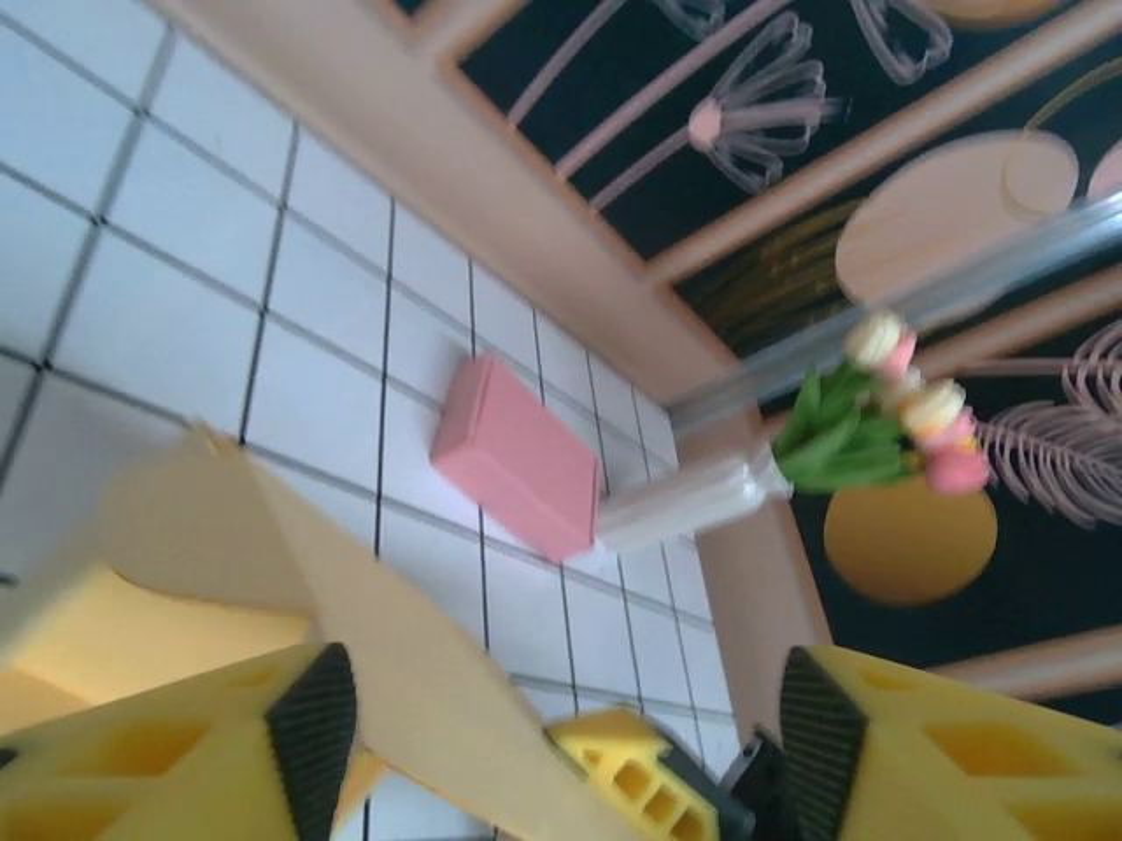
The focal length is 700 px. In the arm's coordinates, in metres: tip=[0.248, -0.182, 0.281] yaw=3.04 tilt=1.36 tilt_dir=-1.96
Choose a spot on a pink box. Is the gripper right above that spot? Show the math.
Pink box: pixel (504, 451)
Going straight down, the gripper lands: left of the picture
Error right in the picture: about 0.213 m
Error up in the picture: about 0.305 m
Picture right, in the arm's axes = (cos(yaw), sin(yaw)) = (cos(3.04), sin(3.04)) = (-0.995, 0.101)
Picture up, in the arm's axes = (-sin(yaw), cos(yaw)) = (-0.101, -0.995)
Move = error right * picture right + error up * picture up = 0.213 * (-0.995, 0.101) + 0.305 * (-0.101, -0.995) = (-0.243, -0.282) m
Goal = tip + move = (0.248, -0.182) + (-0.243, -0.282) = (0.005, -0.464) m
Length of the move = sqrt((-0.243)^2 + (-0.282)^2) = 0.372 m
Lined up (within 0.02 m)? 0.372 >= 0.02, so no
